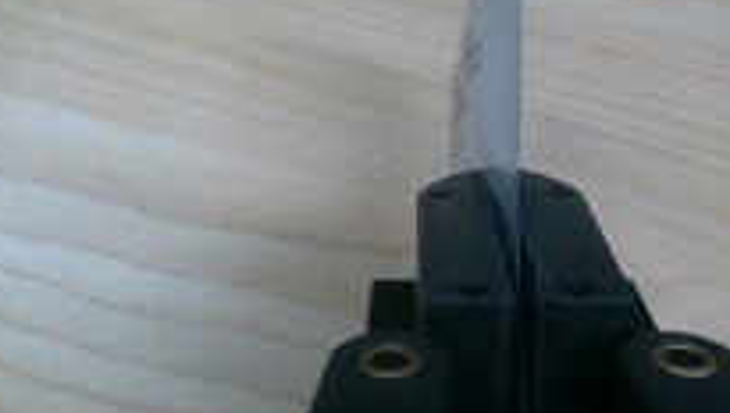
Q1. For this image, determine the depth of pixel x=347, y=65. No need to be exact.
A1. ~7 inches

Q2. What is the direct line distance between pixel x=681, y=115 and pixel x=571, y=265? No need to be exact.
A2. ~5 inches

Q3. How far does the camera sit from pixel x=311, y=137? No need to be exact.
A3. ~7 inches

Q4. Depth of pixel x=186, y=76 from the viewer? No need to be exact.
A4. ~7 inches

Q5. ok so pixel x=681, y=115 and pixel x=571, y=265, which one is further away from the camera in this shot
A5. pixel x=681, y=115

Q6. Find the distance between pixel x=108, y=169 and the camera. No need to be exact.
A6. ~7 inches

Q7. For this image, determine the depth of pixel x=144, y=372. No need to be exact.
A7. ~6 inches

